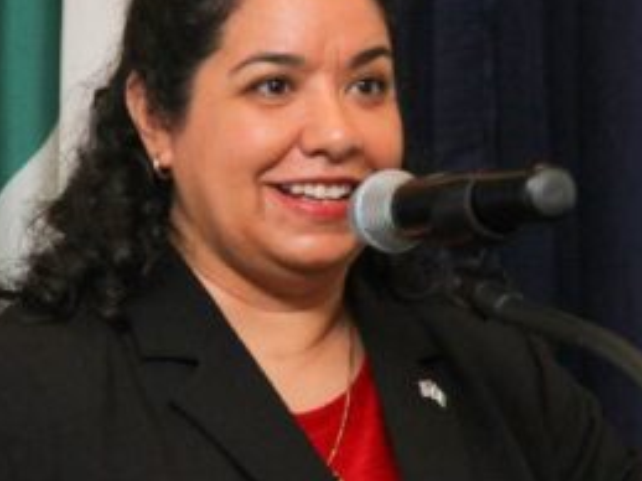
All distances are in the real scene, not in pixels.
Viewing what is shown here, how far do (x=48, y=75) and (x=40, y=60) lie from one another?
3 centimetres

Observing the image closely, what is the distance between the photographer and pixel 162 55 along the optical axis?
4.22 m

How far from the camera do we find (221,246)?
4121 mm

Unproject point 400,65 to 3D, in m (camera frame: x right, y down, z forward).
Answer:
(0.08, -0.18, 4.79)

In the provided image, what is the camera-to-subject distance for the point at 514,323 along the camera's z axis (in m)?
3.01

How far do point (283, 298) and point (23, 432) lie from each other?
1.68 ft

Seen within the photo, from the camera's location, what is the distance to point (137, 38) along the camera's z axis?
432 centimetres

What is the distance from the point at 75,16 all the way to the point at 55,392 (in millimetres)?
1409

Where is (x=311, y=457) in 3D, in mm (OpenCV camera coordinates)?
(-8, 179, 3769)

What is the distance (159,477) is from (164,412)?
4.5 inches

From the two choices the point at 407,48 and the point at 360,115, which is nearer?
the point at 360,115

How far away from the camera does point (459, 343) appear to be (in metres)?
4.30

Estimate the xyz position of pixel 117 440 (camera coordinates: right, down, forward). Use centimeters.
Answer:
(-17, 16, 377)

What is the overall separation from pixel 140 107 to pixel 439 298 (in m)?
0.36

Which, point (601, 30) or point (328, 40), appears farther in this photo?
point (601, 30)

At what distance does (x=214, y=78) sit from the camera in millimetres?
4105

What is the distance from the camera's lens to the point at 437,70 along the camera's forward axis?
5.57 metres

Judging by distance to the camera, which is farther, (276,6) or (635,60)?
(635,60)

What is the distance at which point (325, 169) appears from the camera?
13.1ft

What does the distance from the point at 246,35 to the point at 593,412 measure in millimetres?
548

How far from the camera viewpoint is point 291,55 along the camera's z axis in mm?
4068
